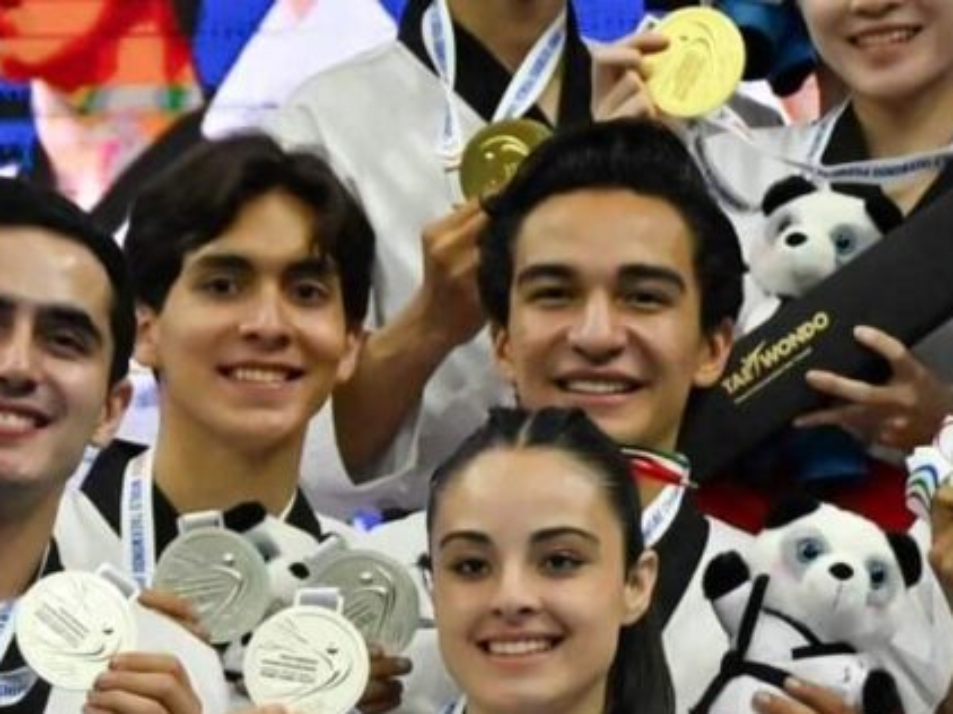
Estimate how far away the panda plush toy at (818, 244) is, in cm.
550.4
